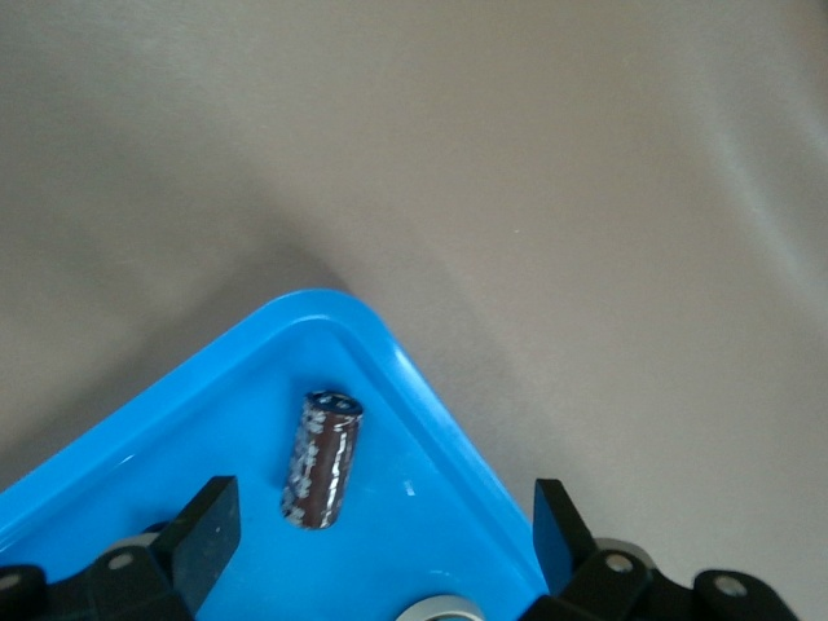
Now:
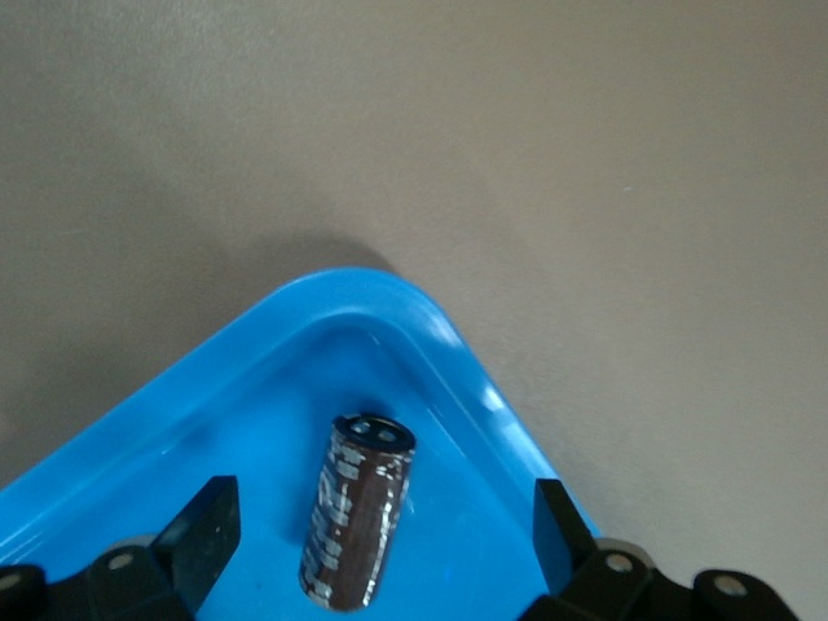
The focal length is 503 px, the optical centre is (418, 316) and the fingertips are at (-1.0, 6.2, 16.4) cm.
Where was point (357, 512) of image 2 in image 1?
[321, 457]
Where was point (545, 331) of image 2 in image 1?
[460, 334]
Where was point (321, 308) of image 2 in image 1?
[296, 316]
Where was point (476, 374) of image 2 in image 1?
[413, 373]
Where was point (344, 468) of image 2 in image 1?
[313, 426]
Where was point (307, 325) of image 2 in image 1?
[285, 327]
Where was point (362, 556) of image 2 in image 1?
[325, 489]
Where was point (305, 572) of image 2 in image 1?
[284, 503]
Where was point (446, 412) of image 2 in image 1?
[389, 394]
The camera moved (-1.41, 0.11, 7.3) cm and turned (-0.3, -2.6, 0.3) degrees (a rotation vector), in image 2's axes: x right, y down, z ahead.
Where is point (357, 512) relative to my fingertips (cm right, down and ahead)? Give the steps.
In image 1: (321, 457)
Lens distortion: small
Without the rotation = (321, 457) rotated by (0.3, 2.6, -0.3) degrees = (345, 454)
Parallax in y = 454 − 512 = -58 px
Pixels from centre = 454 − 316 = 138 px
Depth = (focal length × move down − pixels from centre × move ahead) / parallax = (503 × 0.11 − 138 × 7.3) / (-58) = (55.33 − 1007.4) / (-58) = -952.07 / (-58) = 16.4 cm
Right of the camera = (x − centre x) × depth / focal length = (357 − 418) × 16.4 / 503 = -2.0 cm
Down from the camera = (y − centre y) × depth / focal length = (512 − 316) × 16.4 / 503 = 6.4 cm
Offset = (right, down, depth) − fingertips = (-2.0, 6.4, 16.4) − (-1.0, 6.2, 16.4) = (-1.0, 0.2, 0.0) cm
Between the fingers? yes
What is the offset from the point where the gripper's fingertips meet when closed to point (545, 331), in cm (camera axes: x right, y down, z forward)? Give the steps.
In image 1: (460, 334)
Lens distortion: small
Without the rotation = (460, 334) rotated by (0.3, 2.6, -0.3) degrees = (483, 331)
Parallax in x = 483 − 545 = -62 px
Pixels from centre = 483 − 418 = 65 px
Depth = (focal length × move right − pixels from centre × move ahead) / parallax = (503 × (-1.41) − 65 × 7.3) / (-62) = (-709.23 − 474.5) / (-62) = -1183.73 / (-62) = 19.1 cm
Right of the camera = (x − centre x) × depth / focal length = (545 − 418) × 19.1 / 503 = 4.8 cm
Down from the camera = (y − centre y) × depth / focal length = (331 − 316) × 19.1 / 503 = 0.6 cm
Offset = (right, down, depth) − fingertips = (4.8, 0.6, 19.1) − (-1.0, 6.2, 16.4) = (5.8, -5.6, 2.7) cm
Between the fingers? no
